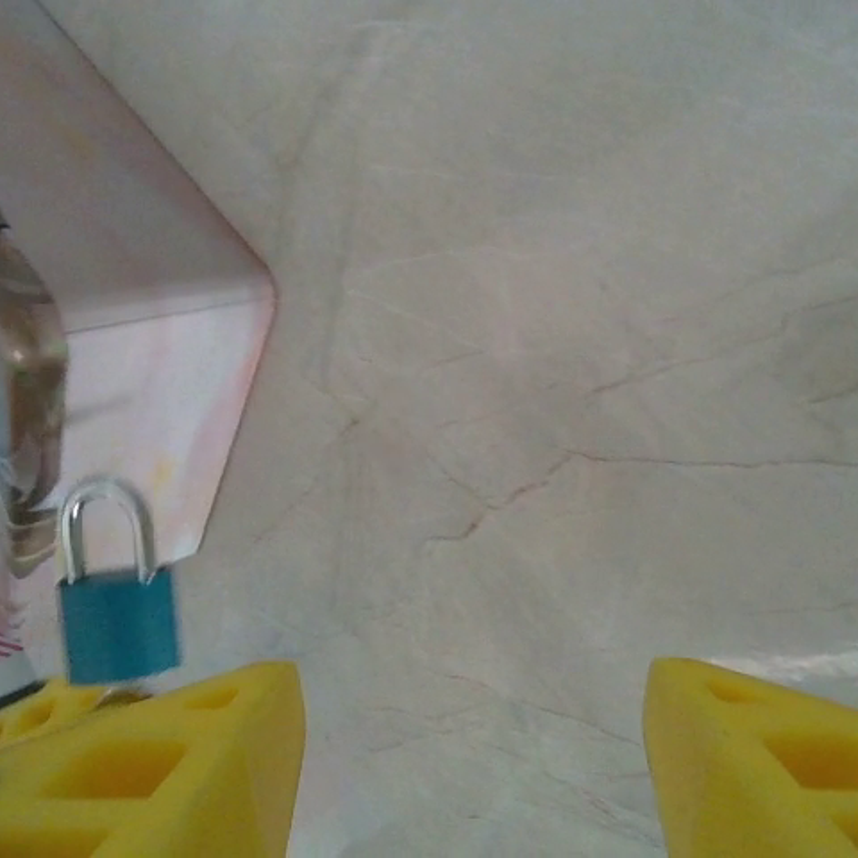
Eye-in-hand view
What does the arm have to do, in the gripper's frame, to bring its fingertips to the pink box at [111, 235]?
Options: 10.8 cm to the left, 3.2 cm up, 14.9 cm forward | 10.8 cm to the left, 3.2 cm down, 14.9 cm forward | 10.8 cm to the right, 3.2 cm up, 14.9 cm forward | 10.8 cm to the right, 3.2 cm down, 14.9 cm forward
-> 10.8 cm to the left, 3.2 cm up, 14.9 cm forward
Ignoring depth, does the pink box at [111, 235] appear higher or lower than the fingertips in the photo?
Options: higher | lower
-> higher
